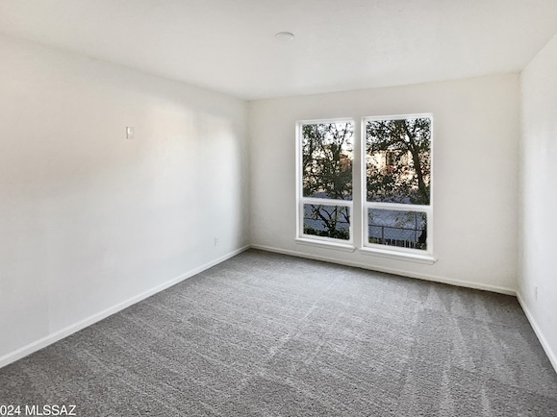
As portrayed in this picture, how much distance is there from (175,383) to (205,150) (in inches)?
111

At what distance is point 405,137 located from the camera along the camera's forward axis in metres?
3.88

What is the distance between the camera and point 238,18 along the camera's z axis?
1999mm

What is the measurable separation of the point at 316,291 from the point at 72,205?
254 cm

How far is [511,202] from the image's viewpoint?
324 centimetres

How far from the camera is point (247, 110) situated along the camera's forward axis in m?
4.92

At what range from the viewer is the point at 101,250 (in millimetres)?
2981

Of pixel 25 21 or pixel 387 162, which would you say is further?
pixel 387 162

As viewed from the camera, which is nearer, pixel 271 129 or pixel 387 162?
pixel 387 162

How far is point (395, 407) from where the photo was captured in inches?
72.9

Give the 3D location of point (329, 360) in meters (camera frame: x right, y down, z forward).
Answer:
(0.38, 1.13, 2.31)

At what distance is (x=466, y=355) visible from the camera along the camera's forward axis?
7.62ft

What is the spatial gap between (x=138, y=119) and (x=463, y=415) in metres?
3.59

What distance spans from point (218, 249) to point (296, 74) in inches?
102

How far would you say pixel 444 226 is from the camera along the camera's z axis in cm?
364

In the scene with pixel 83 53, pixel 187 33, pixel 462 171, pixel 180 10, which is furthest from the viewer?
pixel 462 171

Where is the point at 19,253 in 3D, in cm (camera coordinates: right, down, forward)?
(-195, 33, 241)

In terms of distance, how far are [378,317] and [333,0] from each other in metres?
2.62

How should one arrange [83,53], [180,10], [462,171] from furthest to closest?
[462,171] > [83,53] > [180,10]

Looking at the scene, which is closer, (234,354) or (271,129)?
(234,354)

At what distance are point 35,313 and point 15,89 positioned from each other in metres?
1.71

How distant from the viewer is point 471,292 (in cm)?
342

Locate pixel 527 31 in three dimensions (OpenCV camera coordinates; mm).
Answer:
(1790, -1276, 2122)
